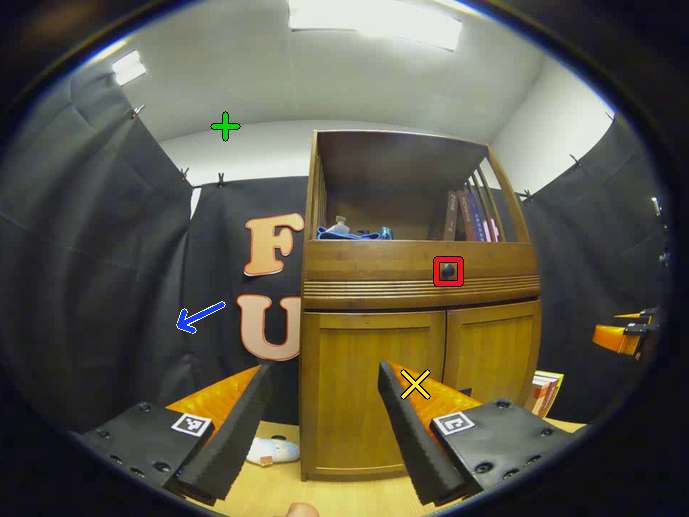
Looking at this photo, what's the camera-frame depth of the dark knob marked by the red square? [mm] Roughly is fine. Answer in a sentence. The dark knob marked by the red square has a depth from the camera of 404 mm.
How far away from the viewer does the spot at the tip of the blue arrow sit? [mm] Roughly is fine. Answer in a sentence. In this image, the depth of the spot at the tip of the blue arrow is roughly 724 mm.
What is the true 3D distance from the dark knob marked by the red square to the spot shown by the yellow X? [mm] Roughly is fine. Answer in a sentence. The dark knob marked by the red square and the spot shown by the yellow X sit about 336 mm from each other.
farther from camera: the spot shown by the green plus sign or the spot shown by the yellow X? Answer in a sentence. Looking at the spot shown by the green plus sign and the spot shown by the yellow X, the one further back is the spot shown by the green plus sign.
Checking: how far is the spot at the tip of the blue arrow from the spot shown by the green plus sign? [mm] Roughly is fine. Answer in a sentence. Measured point to point, the spot at the tip of the blue arrow and the spot shown by the green plus sign are 2254 mm apart.
